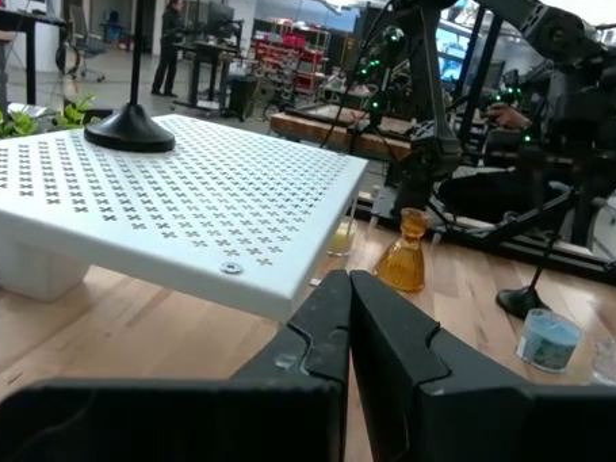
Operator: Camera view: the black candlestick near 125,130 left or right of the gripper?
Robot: left
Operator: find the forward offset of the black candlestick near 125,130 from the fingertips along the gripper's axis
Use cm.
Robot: 23.5 cm
